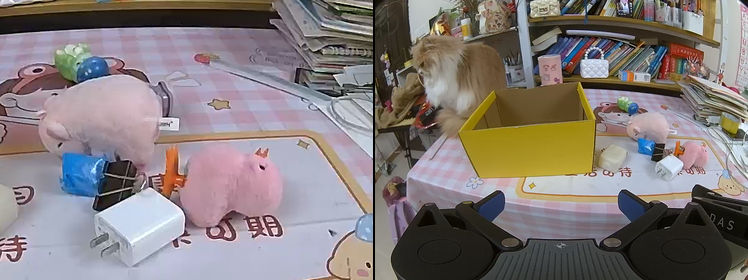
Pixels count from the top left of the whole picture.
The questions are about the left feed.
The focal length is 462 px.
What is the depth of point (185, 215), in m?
0.37
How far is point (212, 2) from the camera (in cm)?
75.8
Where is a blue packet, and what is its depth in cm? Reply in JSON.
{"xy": [82, 173], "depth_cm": 38.0}
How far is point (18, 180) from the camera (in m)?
0.41
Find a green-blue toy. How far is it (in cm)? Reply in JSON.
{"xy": [74, 58], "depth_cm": 54.4}
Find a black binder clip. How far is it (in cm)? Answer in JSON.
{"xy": [116, 183], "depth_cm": 36.9}
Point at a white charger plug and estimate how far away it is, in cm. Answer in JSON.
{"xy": [141, 226], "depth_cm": 32.3}
